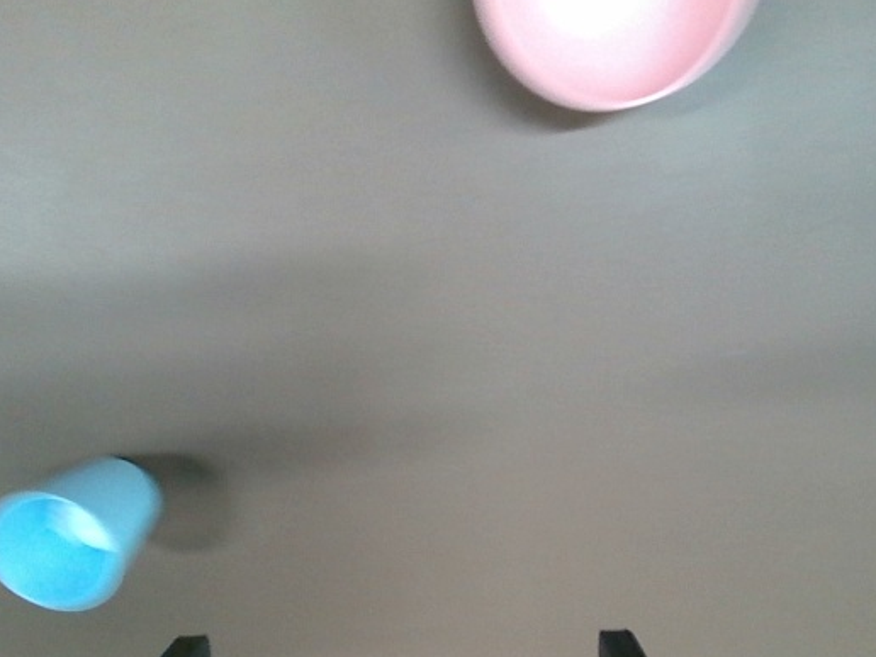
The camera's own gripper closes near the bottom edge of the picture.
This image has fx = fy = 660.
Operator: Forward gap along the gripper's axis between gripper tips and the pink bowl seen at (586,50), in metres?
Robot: Approximately 0.224 m.
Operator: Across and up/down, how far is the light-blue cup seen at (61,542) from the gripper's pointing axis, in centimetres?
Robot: 23.7 cm to the left / 6.0 cm down.
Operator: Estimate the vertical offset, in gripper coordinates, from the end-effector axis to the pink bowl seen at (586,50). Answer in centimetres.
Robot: 23.0 cm up.
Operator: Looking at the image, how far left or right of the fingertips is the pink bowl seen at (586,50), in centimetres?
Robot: 8.7 cm to the right.
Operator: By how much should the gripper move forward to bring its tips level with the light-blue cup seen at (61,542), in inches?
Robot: Approximately 9.9 in.
